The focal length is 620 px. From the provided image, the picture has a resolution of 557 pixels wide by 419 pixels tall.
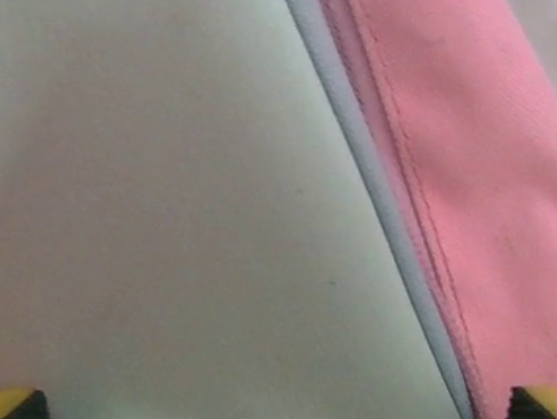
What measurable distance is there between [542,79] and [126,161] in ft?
0.32

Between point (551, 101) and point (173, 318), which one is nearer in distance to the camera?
point (173, 318)

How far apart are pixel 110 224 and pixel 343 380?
4.4 centimetres

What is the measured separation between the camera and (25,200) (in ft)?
0.33

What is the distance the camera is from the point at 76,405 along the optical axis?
10.0 centimetres

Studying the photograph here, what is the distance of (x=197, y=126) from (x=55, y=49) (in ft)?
0.09

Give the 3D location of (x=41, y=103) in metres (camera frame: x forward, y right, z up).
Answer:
(0.099, -0.038, 0.017)

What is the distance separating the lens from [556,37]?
148 mm

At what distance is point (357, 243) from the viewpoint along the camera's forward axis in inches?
3.86

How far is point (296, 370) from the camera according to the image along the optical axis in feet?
0.32

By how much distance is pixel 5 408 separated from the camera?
0.08 metres

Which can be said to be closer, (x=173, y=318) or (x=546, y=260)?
(x=173, y=318)

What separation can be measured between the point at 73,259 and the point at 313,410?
1.77 inches

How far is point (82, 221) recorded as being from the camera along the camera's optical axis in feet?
0.33

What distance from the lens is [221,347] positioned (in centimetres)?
9.7

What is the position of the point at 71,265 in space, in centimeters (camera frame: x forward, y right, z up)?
(10.0, -3.3, -0.9)

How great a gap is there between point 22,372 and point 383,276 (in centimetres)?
6.1

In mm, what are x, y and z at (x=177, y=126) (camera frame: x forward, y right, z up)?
(96, -16, 13)

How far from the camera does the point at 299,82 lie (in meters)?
0.10

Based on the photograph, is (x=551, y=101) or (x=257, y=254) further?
(x=551, y=101)

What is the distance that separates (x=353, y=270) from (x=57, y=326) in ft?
0.16
